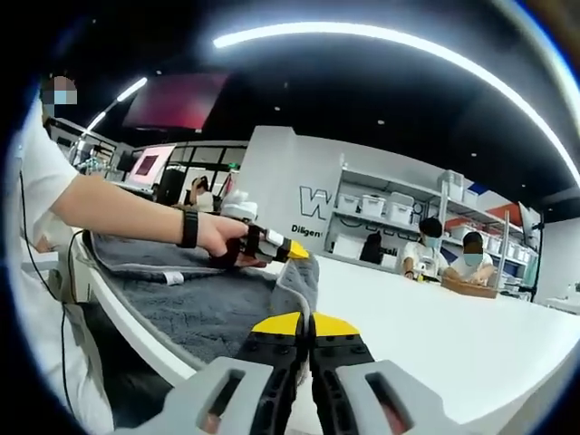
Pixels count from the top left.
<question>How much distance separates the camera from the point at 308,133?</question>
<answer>10.2ft</answer>
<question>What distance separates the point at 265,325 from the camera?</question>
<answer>0.3ft</answer>
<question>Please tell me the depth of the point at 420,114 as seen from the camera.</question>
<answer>6.0ft</answer>
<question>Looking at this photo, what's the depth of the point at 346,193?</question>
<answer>9.1ft</answer>
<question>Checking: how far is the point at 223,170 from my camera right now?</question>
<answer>12.7ft</answer>
